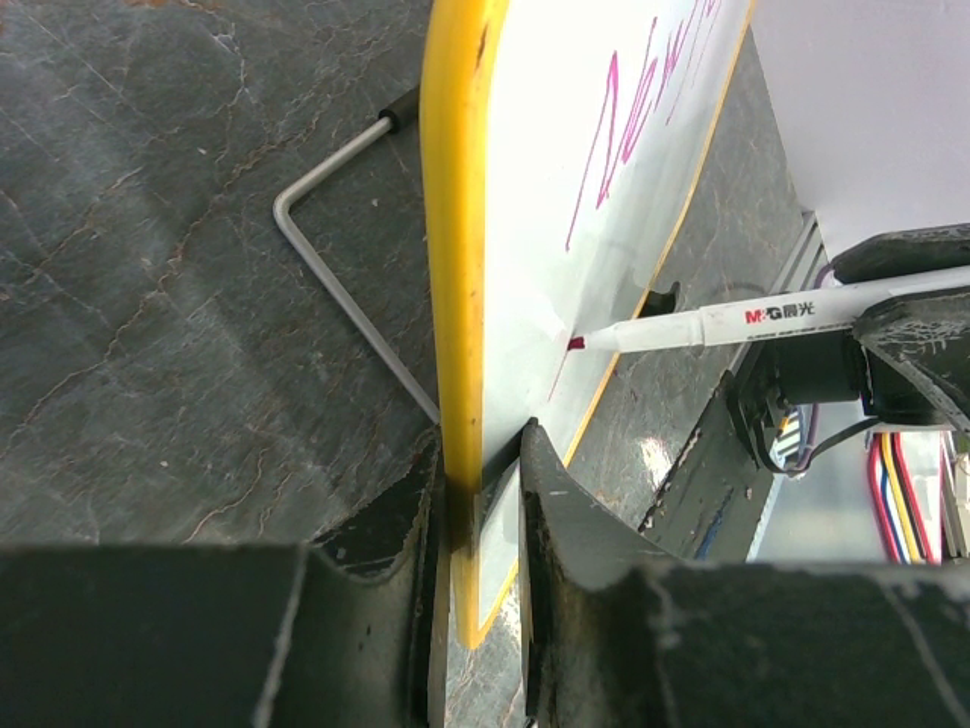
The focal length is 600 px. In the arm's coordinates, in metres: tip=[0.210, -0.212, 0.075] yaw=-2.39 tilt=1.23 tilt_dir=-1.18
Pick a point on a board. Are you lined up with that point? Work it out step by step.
Board: at (570, 112)
Spot straight below the gripper: (335, 456)
Error right in the image ≈ -0.042 m, ignoring height (the point only appears right of the landing spot because of the viewpoint)
Error up in the image ≈ 0.042 m
Image right, in the arm's axes = (cos(yaw), sin(yaw)) = (cos(-2.39), sin(-2.39)) = (-0.731, -0.683)
Image up, in the arm's axes = (-sin(yaw), cos(yaw)) = (0.683, -0.731)
Move = error right × image right + error up × image up = -0.042 × (-0.731, -0.683) + 0.042 × (0.683, -0.731) = (0.059, -0.002) m
Target = tip + move = (0.210, -0.212) + (0.059, -0.002) = (0.269, -0.214) m
Distance to move = √(0.059² + (-0.002)²) = 0.059 m
Lined up (within 0.02 m)? 0.059 ≥ 0.02, so no
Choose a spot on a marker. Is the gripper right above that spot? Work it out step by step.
Marker: at (826, 310)
Spot straight below the gripper: (335, 456)
Error right in the image ≈ 0.042 m
Error up in the image ≈ 0.029 m
Image right, in the arm's axes = (cos(yaw), sin(yaw)) = (cos(-2.39), sin(-2.39)) = (-0.731, -0.683)
Image up, in the arm's axes = (-sin(yaw), cos(yaw)) = (0.683, -0.731)
Move = error right × image right + error up × image up = 0.042 × (-0.731, -0.683) + 0.029 × (0.683, -0.731) = (-0.011, -0.050) m
Target = tip + move = (0.210, -0.212) + (-0.011, -0.050) = (0.199, -0.262) m
Distance to move = √((-0.011)² + (-0.050)²) = 0.051 m
Lined up (within 0.02 m)? 0.051 ≥ 0.02, so no
